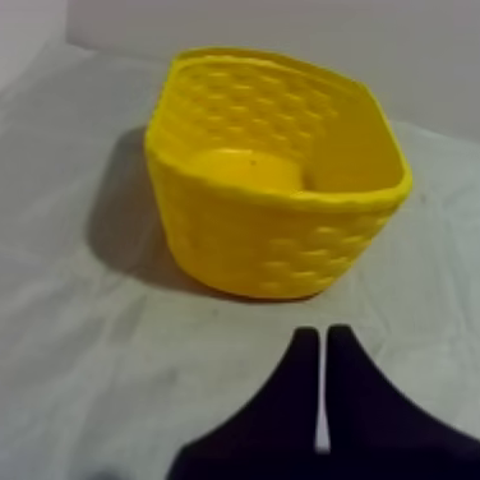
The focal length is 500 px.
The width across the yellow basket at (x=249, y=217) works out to 17.4cm.
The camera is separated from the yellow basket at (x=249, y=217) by 30.6cm.
